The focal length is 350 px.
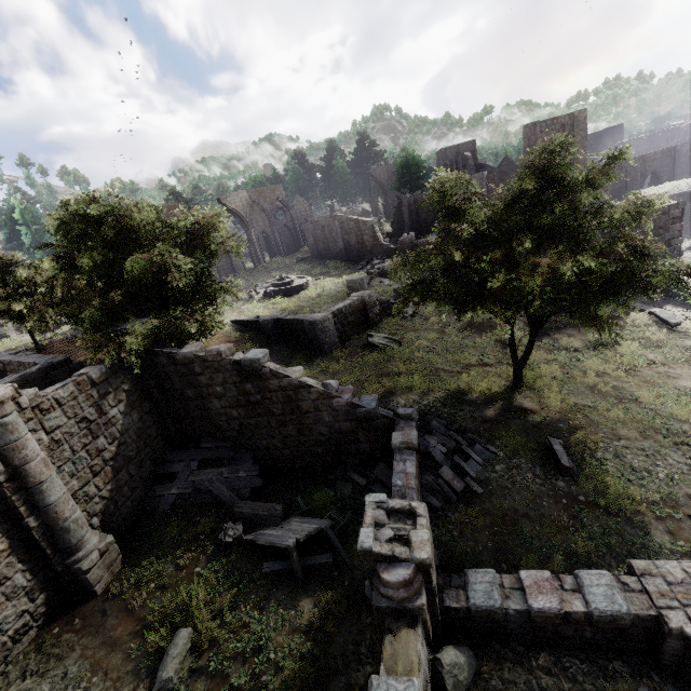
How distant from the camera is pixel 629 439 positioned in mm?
11961

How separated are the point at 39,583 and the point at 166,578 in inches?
117

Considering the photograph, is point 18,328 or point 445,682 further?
point 18,328

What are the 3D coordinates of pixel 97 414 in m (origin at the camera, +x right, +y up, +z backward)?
(-7.73, -2.14, -10.78)

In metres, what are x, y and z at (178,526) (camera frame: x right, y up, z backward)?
(-5.35, -5.80, -11.09)

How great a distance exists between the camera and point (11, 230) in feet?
158

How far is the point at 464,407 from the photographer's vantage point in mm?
14930

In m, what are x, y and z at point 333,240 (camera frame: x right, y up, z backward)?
(-1.59, 13.49, -44.28)

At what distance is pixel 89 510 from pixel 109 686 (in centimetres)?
426

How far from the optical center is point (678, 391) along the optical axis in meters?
13.9

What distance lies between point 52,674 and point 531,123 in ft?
164

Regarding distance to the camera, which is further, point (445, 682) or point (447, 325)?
point (447, 325)

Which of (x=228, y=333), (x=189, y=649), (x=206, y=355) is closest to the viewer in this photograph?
(x=189, y=649)

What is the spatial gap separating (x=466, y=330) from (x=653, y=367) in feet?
29.6

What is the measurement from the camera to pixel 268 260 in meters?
53.5

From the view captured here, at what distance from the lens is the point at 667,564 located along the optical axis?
23.5 feet

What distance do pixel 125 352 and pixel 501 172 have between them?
61684 millimetres

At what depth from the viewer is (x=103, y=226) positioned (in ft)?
41.4

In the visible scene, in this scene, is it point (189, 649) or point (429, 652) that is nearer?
point (429, 652)

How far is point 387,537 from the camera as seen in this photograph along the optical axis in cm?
708

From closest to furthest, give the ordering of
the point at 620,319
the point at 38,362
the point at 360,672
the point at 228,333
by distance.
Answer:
the point at 360,672 → the point at 38,362 → the point at 620,319 → the point at 228,333

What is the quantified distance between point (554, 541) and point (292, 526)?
728 centimetres

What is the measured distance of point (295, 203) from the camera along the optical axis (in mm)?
51906
